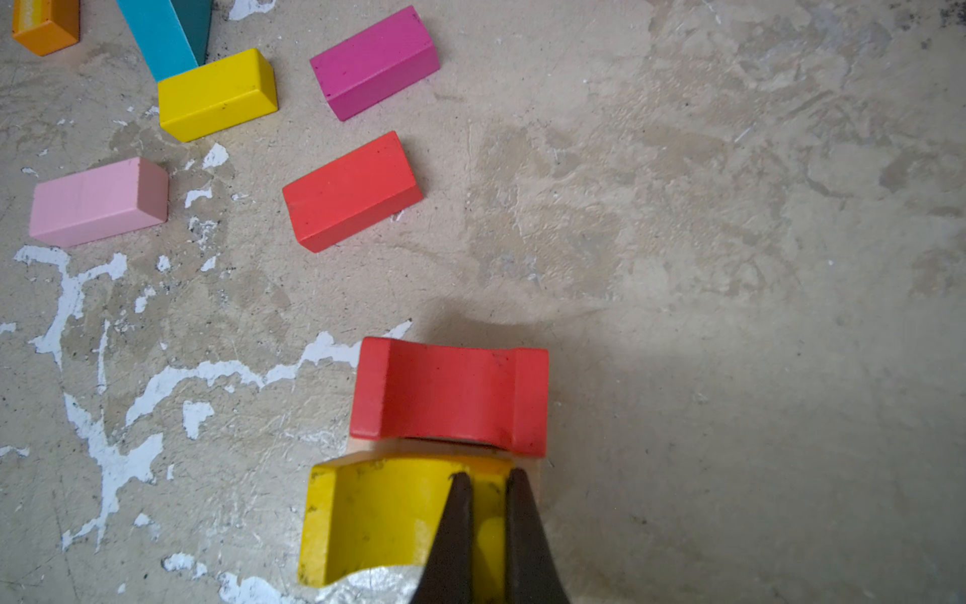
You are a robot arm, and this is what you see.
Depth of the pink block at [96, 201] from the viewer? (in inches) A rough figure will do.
Its depth is about 7 inches.
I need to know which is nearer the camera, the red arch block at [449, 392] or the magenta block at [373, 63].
The red arch block, by the look of it.
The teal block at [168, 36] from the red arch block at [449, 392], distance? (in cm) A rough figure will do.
Just about 25 centimetres.
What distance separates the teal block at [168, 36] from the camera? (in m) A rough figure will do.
It's roughly 0.19 metres from the lens.
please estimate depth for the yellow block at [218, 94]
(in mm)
Approximately 179 millimetres.
